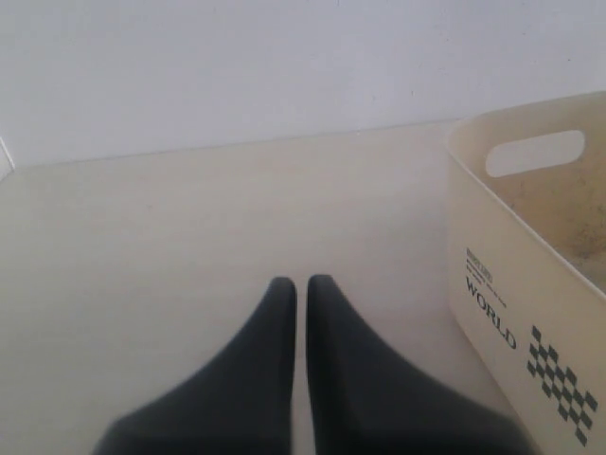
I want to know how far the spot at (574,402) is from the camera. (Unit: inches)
8.4 inches
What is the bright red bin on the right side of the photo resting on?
The bin on the right is cream, not bright red, and it is resting on a pale, flat surface.
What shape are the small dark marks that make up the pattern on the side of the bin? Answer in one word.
Diamond
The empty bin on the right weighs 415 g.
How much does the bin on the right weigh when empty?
The bin weighs 415 g when empty.
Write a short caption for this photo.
Cream bin on a pale surface
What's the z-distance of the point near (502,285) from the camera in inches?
10.1 inches
